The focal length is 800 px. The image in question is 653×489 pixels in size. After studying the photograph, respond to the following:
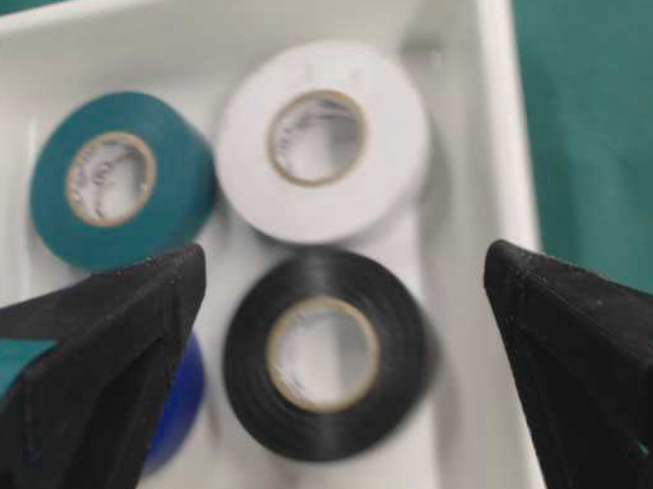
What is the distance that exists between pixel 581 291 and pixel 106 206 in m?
0.230

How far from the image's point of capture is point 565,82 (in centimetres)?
28.2

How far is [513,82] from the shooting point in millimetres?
246

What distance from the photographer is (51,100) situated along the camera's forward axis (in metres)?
0.332

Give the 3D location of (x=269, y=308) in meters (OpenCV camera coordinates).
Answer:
(-0.019, 0.021, 0.270)

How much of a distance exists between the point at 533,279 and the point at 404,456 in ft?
0.469

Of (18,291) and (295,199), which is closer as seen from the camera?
(295,199)

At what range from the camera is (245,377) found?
0.266 m

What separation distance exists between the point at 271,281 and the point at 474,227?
0.231 feet

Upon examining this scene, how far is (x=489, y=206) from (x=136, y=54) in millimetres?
153

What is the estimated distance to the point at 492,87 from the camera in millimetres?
246

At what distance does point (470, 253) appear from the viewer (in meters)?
0.271

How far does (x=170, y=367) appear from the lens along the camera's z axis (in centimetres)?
14.9

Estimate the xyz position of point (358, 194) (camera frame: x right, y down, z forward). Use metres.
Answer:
(0.011, -0.017, 0.272)

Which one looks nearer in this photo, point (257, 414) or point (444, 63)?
point (257, 414)

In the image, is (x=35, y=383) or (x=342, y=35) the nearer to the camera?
(x=35, y=383)

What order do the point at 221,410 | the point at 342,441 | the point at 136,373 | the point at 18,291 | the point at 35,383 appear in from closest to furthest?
the point at 35,383, the point at 136,373, the point at 342,441, the point at 221,410, the point at 18,291

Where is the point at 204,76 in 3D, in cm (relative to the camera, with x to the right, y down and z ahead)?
(-4.8, -6.7, 31.8)

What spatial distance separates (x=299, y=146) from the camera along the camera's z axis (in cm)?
28.9

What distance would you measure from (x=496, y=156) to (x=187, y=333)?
0.398 ft

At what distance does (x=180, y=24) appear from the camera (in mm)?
297

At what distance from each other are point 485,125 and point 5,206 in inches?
7.68

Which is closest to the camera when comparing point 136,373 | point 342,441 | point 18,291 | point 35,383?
point 35,383
